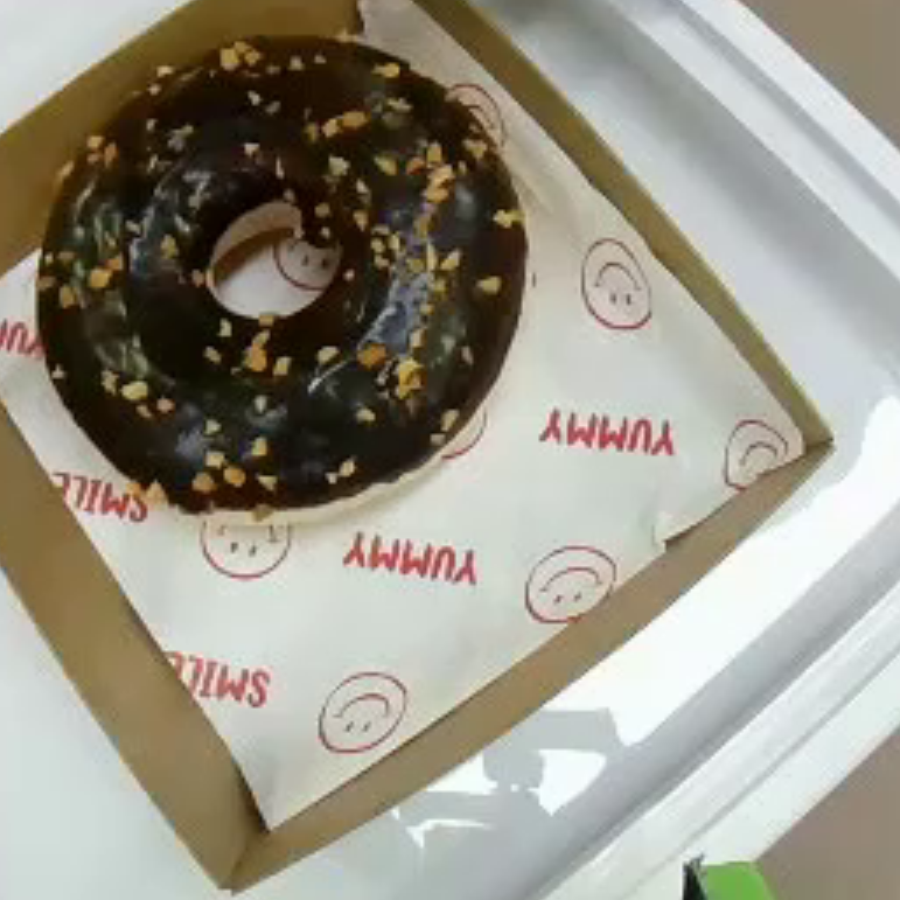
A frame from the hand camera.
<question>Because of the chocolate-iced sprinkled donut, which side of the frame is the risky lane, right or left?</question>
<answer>left</answer>
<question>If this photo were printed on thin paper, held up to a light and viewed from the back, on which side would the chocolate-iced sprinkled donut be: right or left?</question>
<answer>right</answer>
